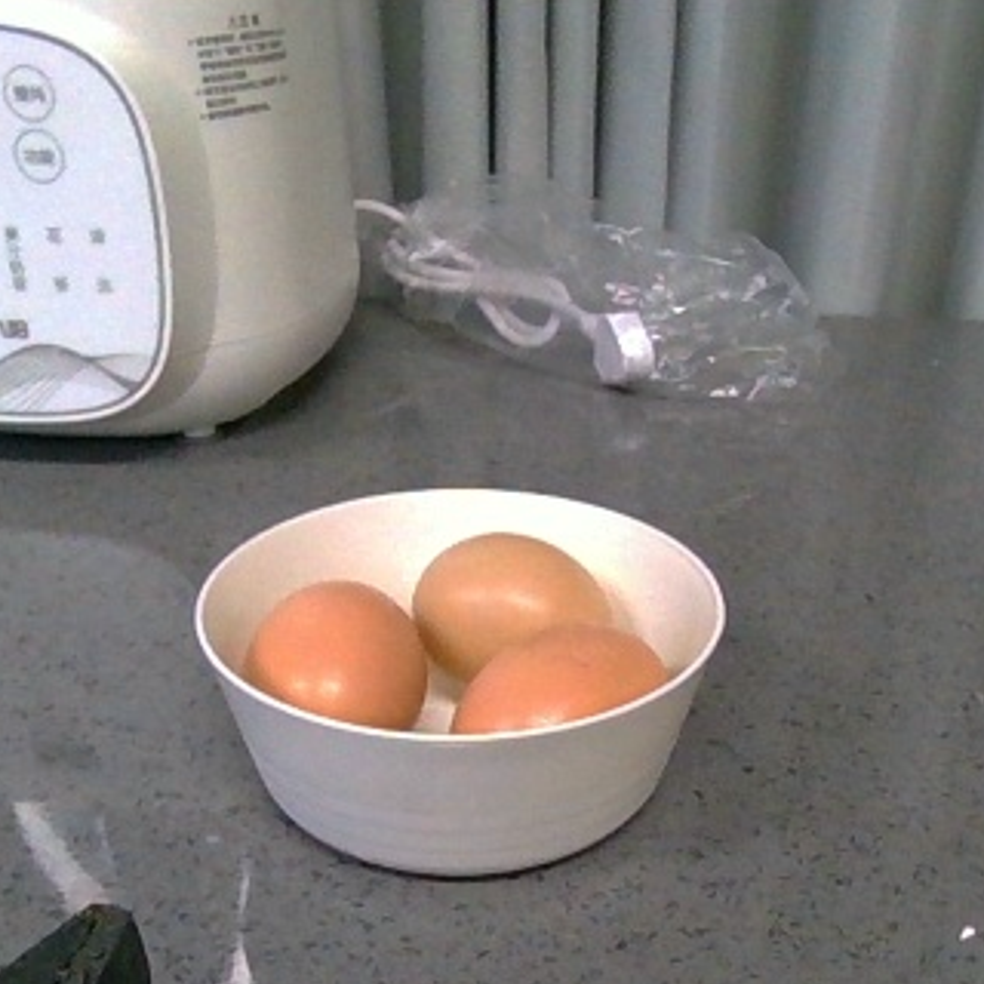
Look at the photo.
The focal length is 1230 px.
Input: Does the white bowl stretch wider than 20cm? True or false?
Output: false
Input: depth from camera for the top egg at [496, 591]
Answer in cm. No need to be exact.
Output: approx. 29cm
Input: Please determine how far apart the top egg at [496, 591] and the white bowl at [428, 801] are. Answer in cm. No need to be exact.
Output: approx. 7cm
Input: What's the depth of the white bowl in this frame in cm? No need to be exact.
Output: approx. 24cm
